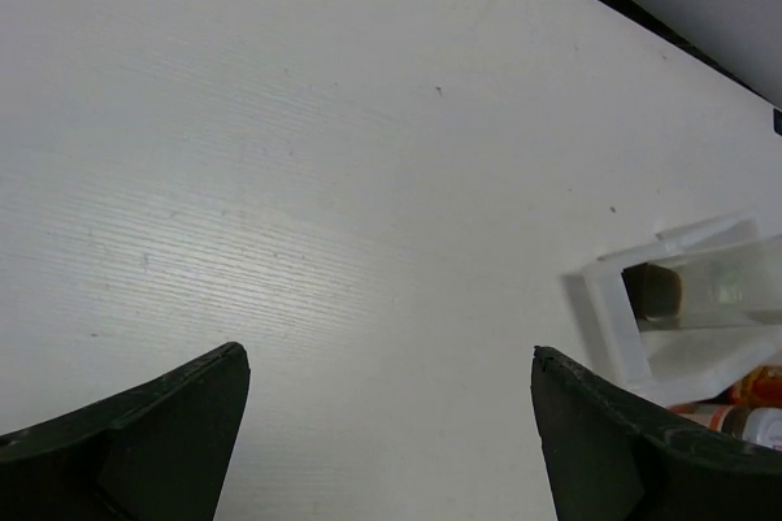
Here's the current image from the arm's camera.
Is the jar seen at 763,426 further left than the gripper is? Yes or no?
No
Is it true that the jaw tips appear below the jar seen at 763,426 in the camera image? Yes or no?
No
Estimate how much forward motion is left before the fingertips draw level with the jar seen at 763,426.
3.7 in
